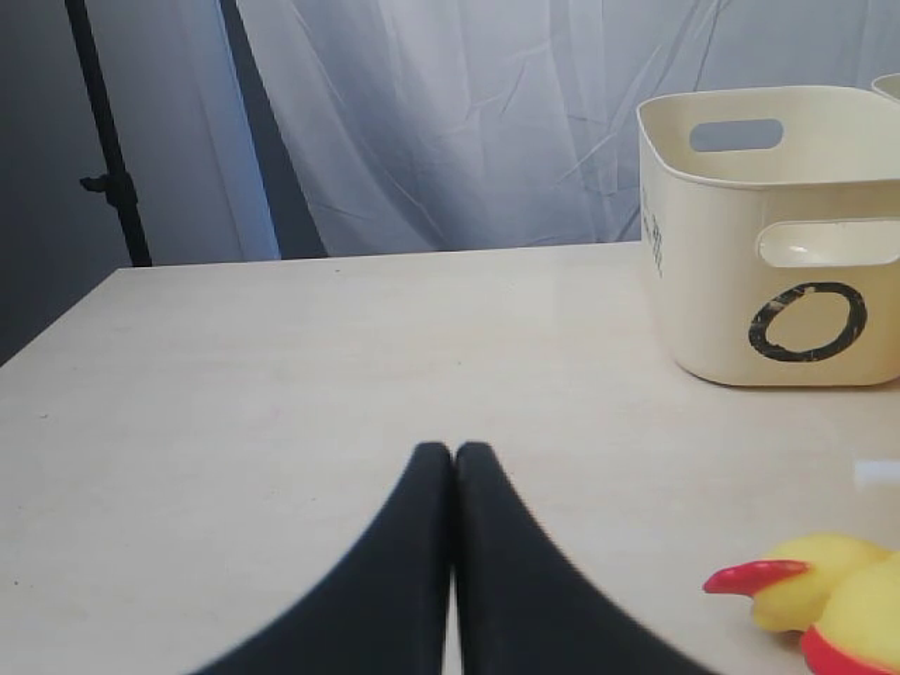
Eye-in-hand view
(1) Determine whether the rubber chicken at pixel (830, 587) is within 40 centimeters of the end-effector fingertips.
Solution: yes
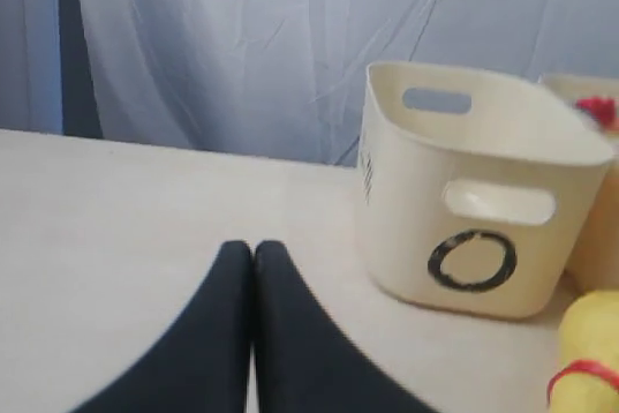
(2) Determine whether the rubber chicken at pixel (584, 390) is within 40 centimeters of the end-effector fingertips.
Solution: yes
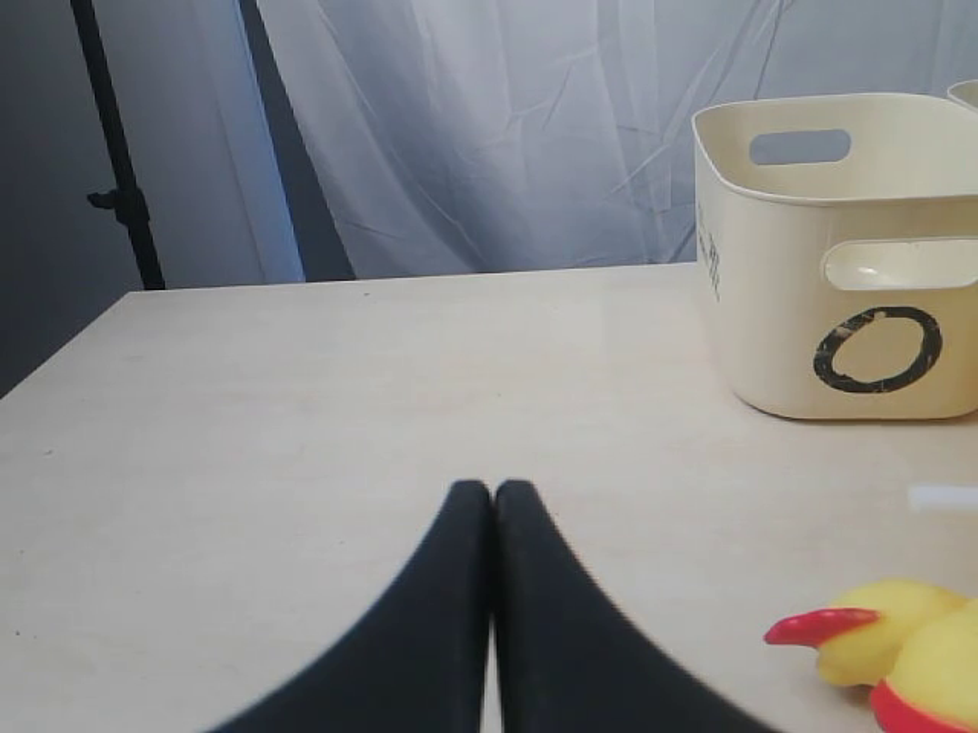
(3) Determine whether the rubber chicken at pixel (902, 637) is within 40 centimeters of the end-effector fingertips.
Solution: yes
